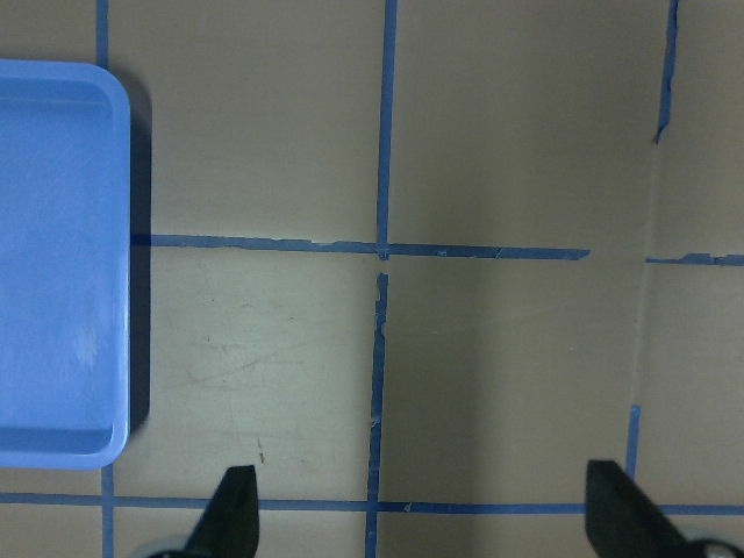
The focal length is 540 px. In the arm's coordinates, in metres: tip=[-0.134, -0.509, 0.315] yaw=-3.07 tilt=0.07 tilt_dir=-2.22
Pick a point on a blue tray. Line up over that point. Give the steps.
Blue tray: pixel (63, 111)
Spot straight below the gripper: (375, 324)
Offset right in the picture ≈ -0.257 m
Offset up in the picture ≈ 0.188 m
Picture right, in the arm's axes = (cos(yaw), sin(yaw)) = (cos(-3.07), sin(-3.07)) = (-0.997, -0.072)
Picture up, in the arm's axes = (-sin(yaw), cos(yaw)) = (0.072, -0.997)
Move = offset right × picture right + offset up × picture up = -0.257 × (-0.997, -0.072) + 0.188 × (0.072, -0.997) = (0.270, -0.169) m
Goal = tip + move = (-0.134, -0.509) + (0.270, -0.169) = (0.136, -0.678) m
Length of the move = √(0.270² + (-0.169)²) = 0.319 m
Lined up before moving (within 0.02 m)? 0.319 ≥ 0.02, so no
